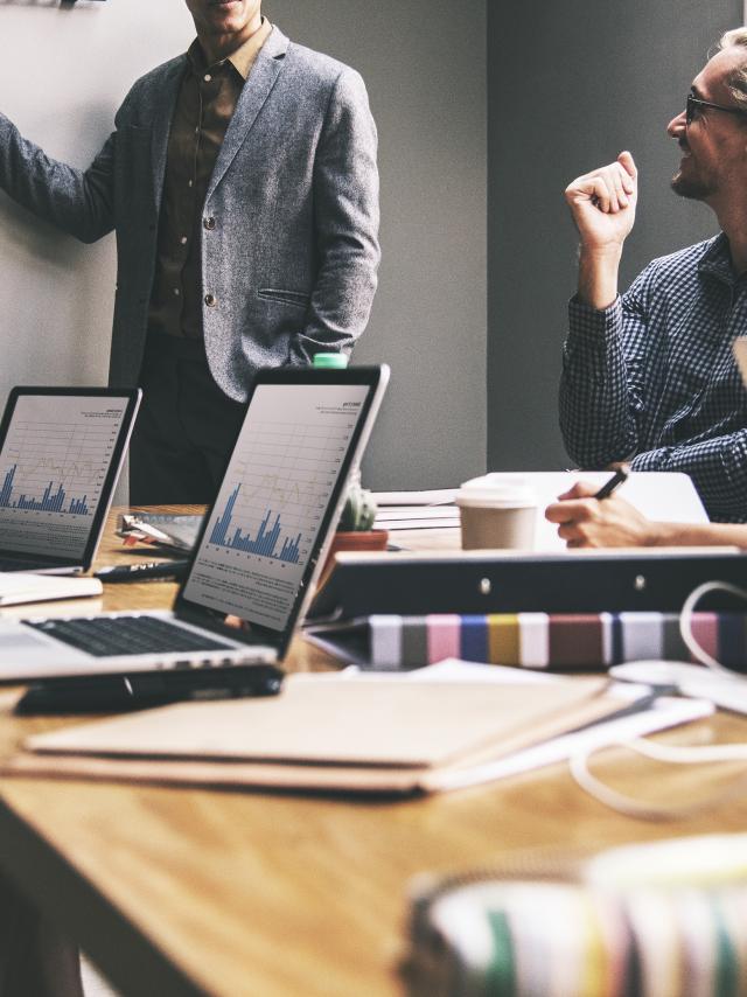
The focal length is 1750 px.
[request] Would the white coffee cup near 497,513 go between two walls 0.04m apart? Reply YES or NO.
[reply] NO.
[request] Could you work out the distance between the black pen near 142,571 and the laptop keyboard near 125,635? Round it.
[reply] 0.4m.
